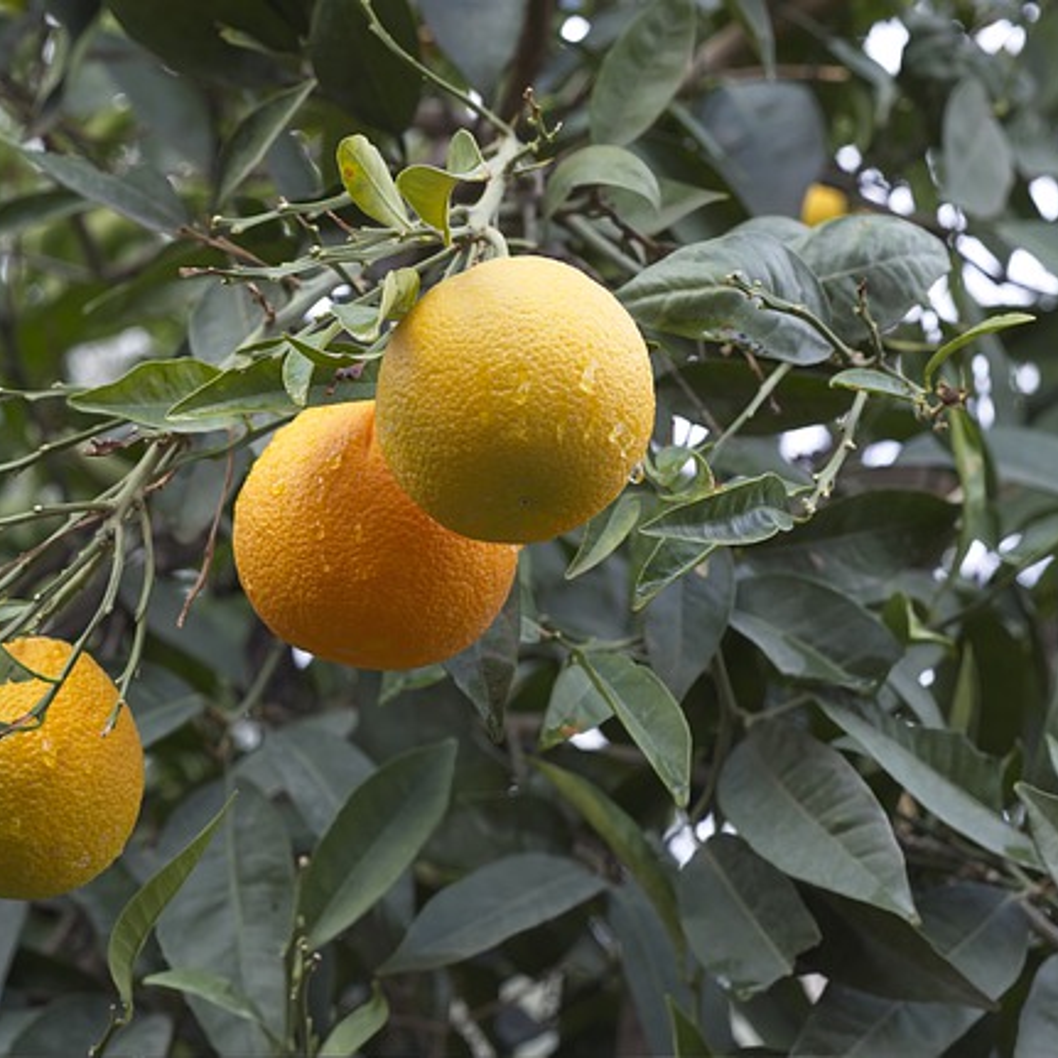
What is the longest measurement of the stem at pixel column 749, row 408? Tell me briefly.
Roughly 1.4 inches.
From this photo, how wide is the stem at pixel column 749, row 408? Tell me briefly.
Somewhere near 0.1 inches.
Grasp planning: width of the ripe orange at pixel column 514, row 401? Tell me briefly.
Close to 2.7 inches.
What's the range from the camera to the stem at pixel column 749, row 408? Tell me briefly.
About 31.1 inches.
